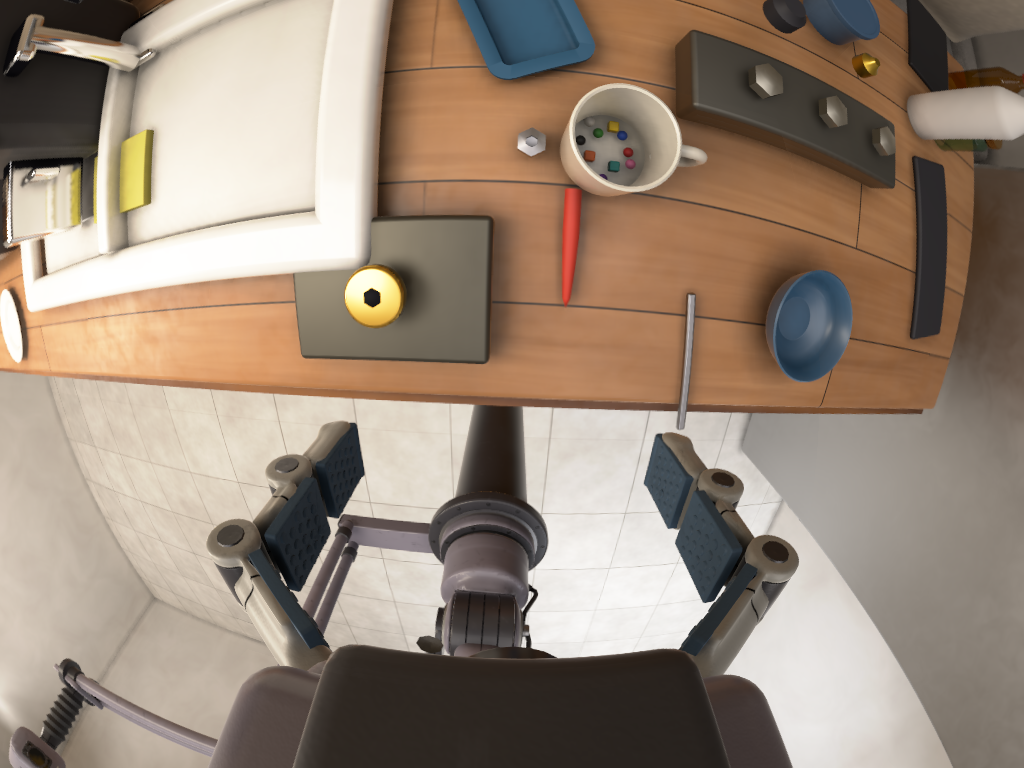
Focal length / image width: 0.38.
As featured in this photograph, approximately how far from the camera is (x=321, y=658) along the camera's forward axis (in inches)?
2.22

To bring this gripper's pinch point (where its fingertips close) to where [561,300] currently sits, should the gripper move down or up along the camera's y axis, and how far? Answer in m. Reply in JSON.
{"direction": "up", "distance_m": 0.108}

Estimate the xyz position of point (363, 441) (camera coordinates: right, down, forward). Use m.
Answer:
(-0.601, 0.233, 1.497)

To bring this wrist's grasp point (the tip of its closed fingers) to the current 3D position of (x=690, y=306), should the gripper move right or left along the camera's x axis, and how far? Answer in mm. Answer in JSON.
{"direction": "right", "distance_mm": 186}

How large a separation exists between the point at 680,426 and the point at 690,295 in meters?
0.152

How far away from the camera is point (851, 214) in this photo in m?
0.323

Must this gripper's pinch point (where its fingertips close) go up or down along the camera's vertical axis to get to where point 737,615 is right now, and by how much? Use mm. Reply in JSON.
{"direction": "down", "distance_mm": 22}

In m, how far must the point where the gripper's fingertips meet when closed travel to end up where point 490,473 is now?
0.459

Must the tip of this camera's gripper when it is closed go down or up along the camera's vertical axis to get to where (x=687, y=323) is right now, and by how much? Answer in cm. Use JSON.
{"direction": "up", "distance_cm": 8.9}

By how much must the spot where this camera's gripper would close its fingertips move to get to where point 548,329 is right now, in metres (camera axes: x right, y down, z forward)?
(0.039, -0.080, 0.252)

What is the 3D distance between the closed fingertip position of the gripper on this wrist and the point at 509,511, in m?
0.380

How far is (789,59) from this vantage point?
0.256 meters

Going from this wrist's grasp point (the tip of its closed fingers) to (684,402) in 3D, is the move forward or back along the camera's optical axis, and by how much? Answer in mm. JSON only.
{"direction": "forward", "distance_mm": 274}

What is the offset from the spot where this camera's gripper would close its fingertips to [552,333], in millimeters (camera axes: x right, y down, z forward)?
(43, -76, 253)

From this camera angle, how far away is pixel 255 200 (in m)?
0.318

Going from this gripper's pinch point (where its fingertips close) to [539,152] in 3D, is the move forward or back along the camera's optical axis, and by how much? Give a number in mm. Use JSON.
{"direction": "forward", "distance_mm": 165}

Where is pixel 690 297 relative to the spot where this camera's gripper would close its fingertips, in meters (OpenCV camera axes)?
(0.185, -0.114, 0.228)

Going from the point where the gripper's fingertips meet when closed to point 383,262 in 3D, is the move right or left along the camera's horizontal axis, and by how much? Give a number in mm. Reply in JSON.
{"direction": "left", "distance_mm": 115}
